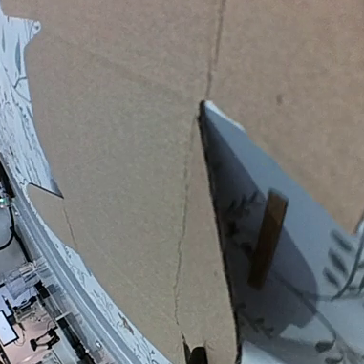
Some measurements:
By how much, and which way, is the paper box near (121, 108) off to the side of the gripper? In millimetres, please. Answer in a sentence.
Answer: The lateral offset of the paper box near (121, 108) from the gripper fingertips is 27 mm to the left.
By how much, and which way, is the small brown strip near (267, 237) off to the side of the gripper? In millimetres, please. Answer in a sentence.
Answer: The lateral offset of the small brown strip near (267, 237) from the gripper fingertips is 12 mm to the right.
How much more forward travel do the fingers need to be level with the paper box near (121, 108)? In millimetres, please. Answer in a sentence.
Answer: In the gripper's forward direction, the gap from the tips to the paper box near (121, 108) measures 35 mm.
